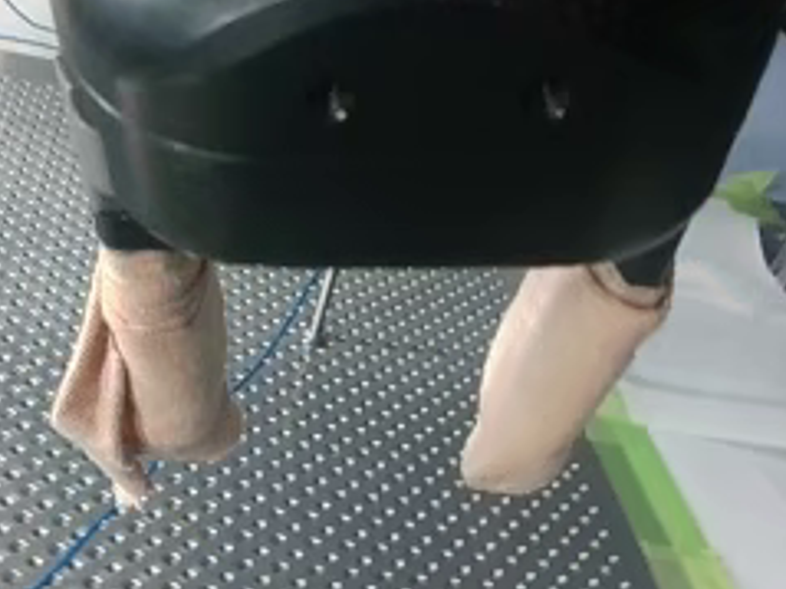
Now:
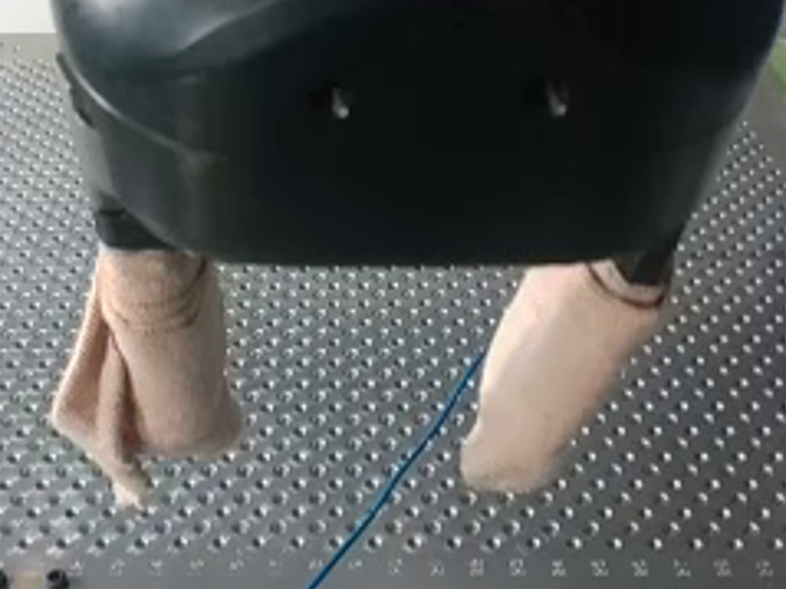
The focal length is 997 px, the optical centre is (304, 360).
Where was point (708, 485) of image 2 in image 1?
[393, 564]
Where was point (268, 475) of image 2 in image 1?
out of view
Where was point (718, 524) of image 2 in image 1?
out of view
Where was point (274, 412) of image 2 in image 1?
out of view
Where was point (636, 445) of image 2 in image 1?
[336, 521]
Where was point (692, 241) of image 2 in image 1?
[418, 333]
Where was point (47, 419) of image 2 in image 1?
out of view
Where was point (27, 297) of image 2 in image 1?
out of view
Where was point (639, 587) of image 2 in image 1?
out of view
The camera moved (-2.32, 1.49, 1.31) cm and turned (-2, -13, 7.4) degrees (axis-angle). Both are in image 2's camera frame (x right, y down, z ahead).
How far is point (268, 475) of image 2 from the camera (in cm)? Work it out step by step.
In image 1: out of view, so can't triangulate
Estimated depth: about 55.6 cm
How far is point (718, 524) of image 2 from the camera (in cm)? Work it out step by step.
In image 1: out of view, so can't triangulate
Estimated depth: about 52.2 cm
